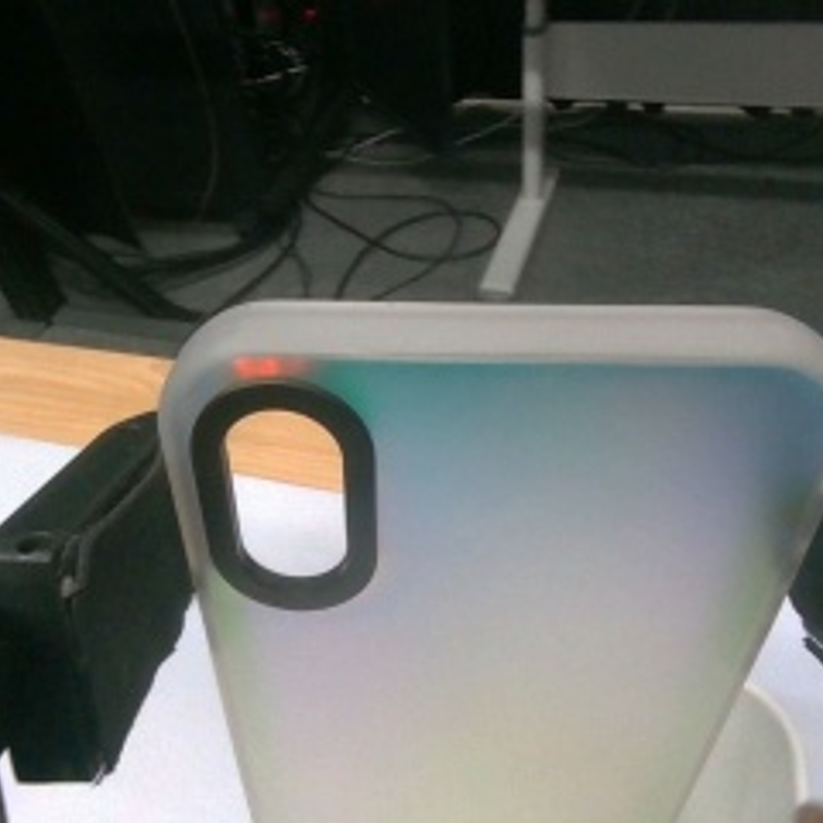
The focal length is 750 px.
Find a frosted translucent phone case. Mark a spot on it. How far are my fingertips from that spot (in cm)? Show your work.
Where the fingertips would meet: pixel (468, 454), depth ≈ 11.2 cm
Frosted translucent phone case: pixel (594, 450), depth ≈ 7.2 cm
Ahead = object depth − fingertip depth = 7.2 − 11.2 = -4.0 cm
Right of the fingertips ≈ 0.9 cm
Down from the fingertips ≈ -0.3 cm
Straight-line distance = √(ahead² + right² + down²) = √((-4.0)² + 0.9² + (-0.3)²) = 4.1 cm
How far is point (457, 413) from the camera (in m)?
0.07
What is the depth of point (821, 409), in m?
0.07
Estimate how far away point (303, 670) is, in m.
0.09
